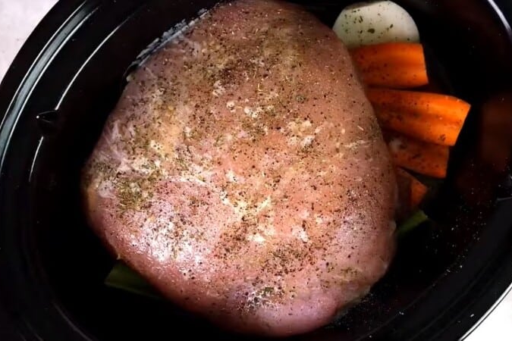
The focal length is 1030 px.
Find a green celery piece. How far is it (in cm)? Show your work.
Position in the image: (129, 281)
Endpoints: (109, 272), (160, 296)
Span in pixels = sqrt((160 - 109)^2 + (296 - 272)^2) = 56 px
Physical span ≈ 3.2 cm
Distance from the camera = focal length * physical span / span in pixels = 1030 * 3.2 / 56 = 58.9 cm
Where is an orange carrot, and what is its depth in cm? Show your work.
Position in the image: (420, 114)
Endpoints: (368, 98), (462, 124)
Span in pixels = sqrt((462 - 368)^2 + (124 - 98)^2) = 98 px
Physical span ≈ 5.7 cm
Distance from the camera = focal length * physical span / span in pixels = 1030 * 5.7 / 98 = 59.9 cm
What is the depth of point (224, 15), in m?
0.575
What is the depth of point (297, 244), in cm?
54.8
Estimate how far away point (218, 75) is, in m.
0.556
